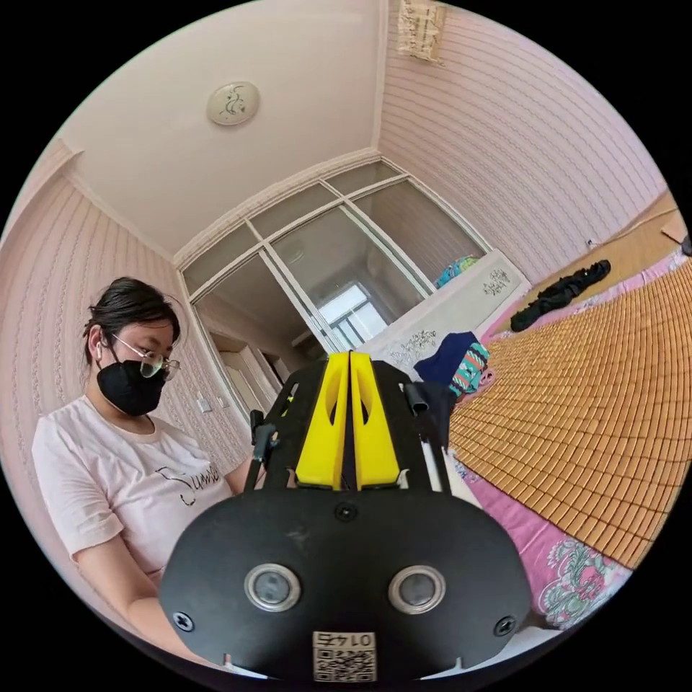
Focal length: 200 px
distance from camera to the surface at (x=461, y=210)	1523 mm
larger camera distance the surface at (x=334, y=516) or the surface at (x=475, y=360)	the surface at (x=475, y=360)
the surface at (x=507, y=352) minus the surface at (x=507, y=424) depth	379 mm
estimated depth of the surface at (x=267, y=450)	65 mm
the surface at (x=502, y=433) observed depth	409 mm
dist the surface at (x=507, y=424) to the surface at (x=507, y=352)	560 mm
